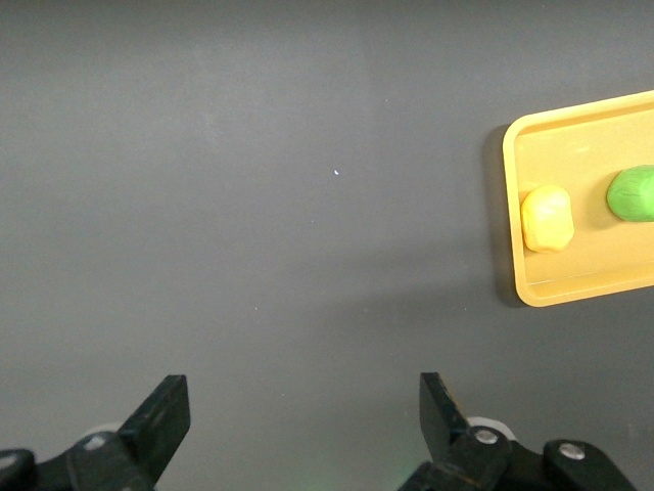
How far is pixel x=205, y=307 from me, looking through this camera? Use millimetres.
573 mm
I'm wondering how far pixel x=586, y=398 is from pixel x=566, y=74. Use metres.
0.485 m
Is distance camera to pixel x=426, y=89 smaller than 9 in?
no
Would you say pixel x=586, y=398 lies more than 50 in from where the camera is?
no
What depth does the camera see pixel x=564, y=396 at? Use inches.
24.2 in
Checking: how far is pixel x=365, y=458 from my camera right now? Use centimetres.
63.0 cm
